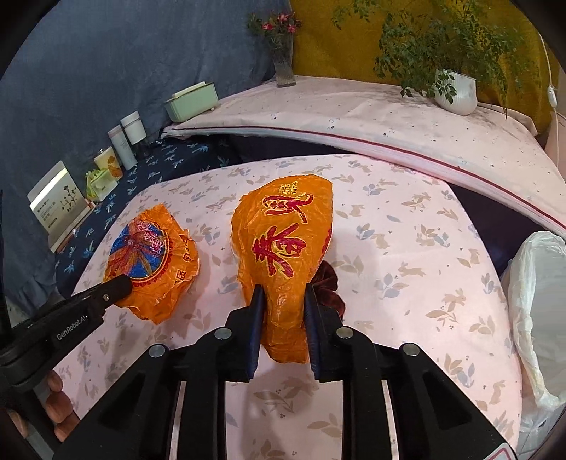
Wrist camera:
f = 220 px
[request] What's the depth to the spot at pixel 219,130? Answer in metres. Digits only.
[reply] 0.553
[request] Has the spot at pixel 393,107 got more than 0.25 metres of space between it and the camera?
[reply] Yes.
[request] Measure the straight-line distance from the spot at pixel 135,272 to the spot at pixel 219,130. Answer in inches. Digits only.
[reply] 20.5
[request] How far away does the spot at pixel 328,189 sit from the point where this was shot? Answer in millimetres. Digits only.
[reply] 164
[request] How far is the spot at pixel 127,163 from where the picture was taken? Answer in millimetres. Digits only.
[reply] 671
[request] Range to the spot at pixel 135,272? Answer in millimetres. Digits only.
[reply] 161
